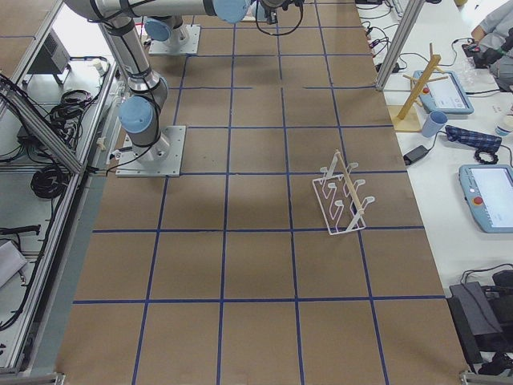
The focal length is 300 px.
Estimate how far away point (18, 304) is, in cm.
155.9
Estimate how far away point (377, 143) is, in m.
1.251
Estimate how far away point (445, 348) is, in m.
0.871
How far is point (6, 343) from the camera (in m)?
1.469
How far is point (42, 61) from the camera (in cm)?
218.9
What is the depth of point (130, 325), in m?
0.912
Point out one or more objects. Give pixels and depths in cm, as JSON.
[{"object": "black power adapter", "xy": [409, 157], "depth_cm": 128.1}, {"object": "silver aluminium frame post", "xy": [410, 16], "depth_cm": 110.3}, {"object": "white wire cup rack", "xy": [337, 192], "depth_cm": 113.9}, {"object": "white paper cup on desk", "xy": [500, 131], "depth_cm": 133.4}, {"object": "dark blue checkered cloth", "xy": [463, 136], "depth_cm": 130.6}, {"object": "wooden mug tree stand", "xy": [405, 116], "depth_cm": 139.2}]
